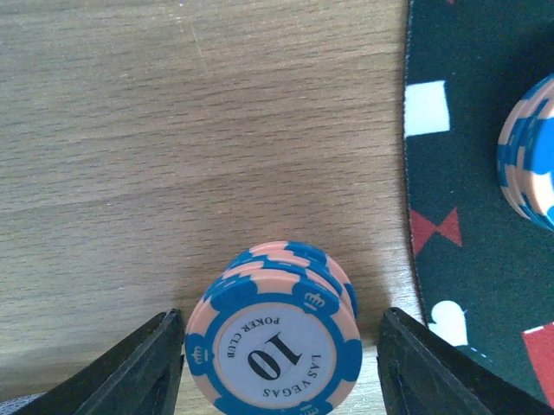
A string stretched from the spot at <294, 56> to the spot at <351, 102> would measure 17 mm.
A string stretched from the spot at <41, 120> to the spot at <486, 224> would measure 116 mm.
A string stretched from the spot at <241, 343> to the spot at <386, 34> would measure 78 mm.
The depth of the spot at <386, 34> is 78 mm.
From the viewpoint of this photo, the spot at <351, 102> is 82 mm away.
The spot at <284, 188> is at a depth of 87 mm.
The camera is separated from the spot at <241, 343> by 76 mm.
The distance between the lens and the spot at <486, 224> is 85 mm.
